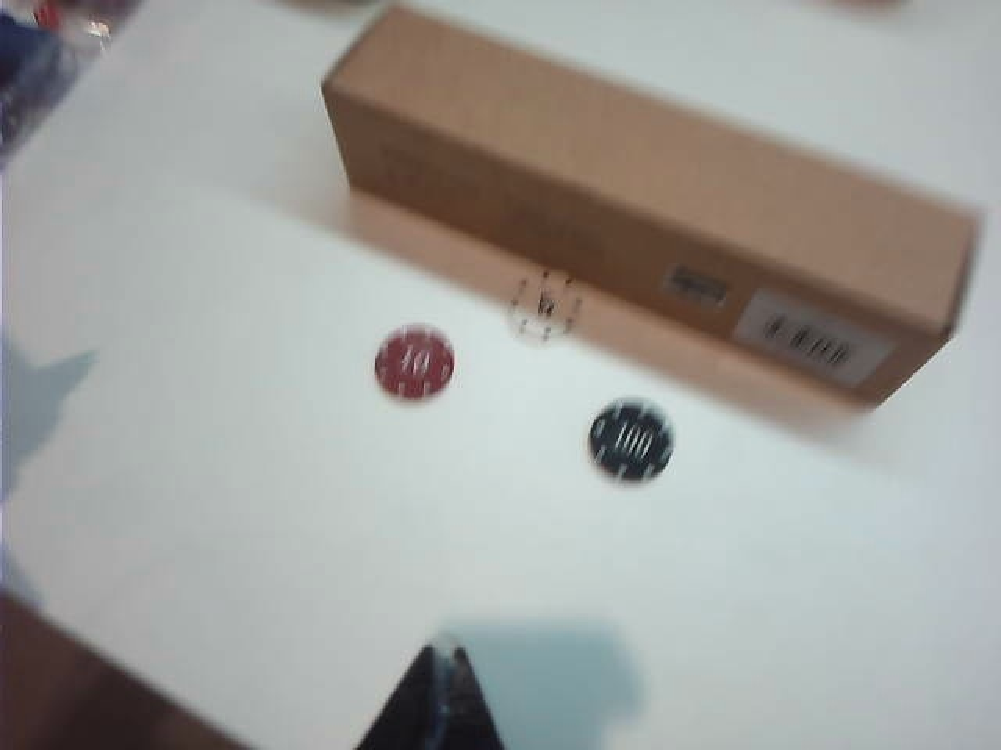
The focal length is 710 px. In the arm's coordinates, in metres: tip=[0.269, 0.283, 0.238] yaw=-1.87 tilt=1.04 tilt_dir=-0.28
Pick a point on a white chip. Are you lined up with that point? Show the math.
White chip: at (543, 305)
Going straight down, the gripper lands at: (502, 719)
Gap right in the picture ≈ 0.016 m
Gap up in the picture ≈ 0.187 m
Picture right, in the arm's axes = (cos(yaw), sin(yaw)) = (cos(-1.87), sin(-1.87)) = (-0.295, -0.956)
Picture up, in the arm's axes = (-sin(yaw), cos(yaw)) = (0.956, -0.295)
Move = gap right · picture right + gap up · picture up = 0.016 · (-0.295, -0.956) + 0.187 · (0.956, -0.295) = (0.174, -0.070) m
Goal = tip + move = (0.269, 0.283) + (0.174, -0.070) = (0.443, 0.213) m
Distance to move = √(0.174² + (-0.070)²) = 0.188 m
Lined up (within 0.02 m)? 0.188 ≥ 0.02, so no
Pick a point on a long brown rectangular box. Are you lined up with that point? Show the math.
Long brown rectangular box: at (657, 197)
Going straight down, the gripper lands at: (502, 719)
Gap right in the picture ≈ 0.063 m
Gap up in the picture ≈ 0.196 m
Picture right, in the arm's axes = (cos(yaw), sin(yaw)) = (cos(-1.87), sin(-1.87)) = (-0.295, -0.956)
Picture up, in the arm's axes = (-sin(yaw), cos(yaw)) = (0.956, -0.295)
Move = gap right · picture right + gap up · picture up = 0.063 · (-0.295, -0.956) + 0.196 · (0.956, -0.295) = (0.169, -0.118) m
Goal = tip + move = (0.269, 0.283) + (0.169, -0.118) = (0.438, 0.165) m
Distance to move = √(0.169² + (-0.118)²) = 0.206 m
Lined up (within 0.02 m)? 0.206 ≥ 0.02, so no
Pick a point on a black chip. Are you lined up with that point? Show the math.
Black chip: at (634, 438)
Going straight down, the gripper lands at: (502, 719)
Gap right in the picture ≈ 0.058 m
Gap up in the picture ≈ 0.118 m
Picture right, in the arm's axes = (cos(yaw), sin(yaw)) = (cos(-1.87), sin(-1.87)) = (-0.295, -0.956)
Picture up, in the arm's axes = (-sin(yaw), cos(yaw)) = (0.956, -0.295)
Move = gap right · picture right + gap up · picture up = 0.058 · (-0.295, -0.956) + 0.118 · (0.956, -0.295) = (0.096, -0.090) m
Goal = tip + move = (0.269, 0.283) + (0.096, -0.090) = (0.365, 0.193) m
Distance to move = √(0.096² + (-0.090)²) = 0.132 m
Lined up (within 0.02 m)? 0.132 ≥ 0.02, so no
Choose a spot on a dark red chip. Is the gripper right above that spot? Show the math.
Dark red chip: at (415, 363)
Going straight down, the gripper lands at: (502, 719)
Gap right in the picture ≈ -0.047 m
Gap up in the picture ≈ 0.154 m
Picture right, in the arm's axes = (cos(yaw), sin(yaw)) = (cos(-1.87), sin(-1.87)) = (-0.295, -0.956)
Picture up, in the arm's axes = (-sin(yaw), cos(yaw)) = (0.956, -0.295)
Move = gap right · picture right + gap up · picture up = -0.047 · (-0.295, -0.956) + 0.154 · (0.956, -0.295) = (0.161, 0.000) m
Goal = tip + move = (0.269, 0.283) + (0.161, 0.000) = (0.430, 0.283) m
Distance to move = √(0.161² + 0.000²) = 0.161 m
Lined up (within 0.02 m)? 0.161 ≥ 0.02, so no
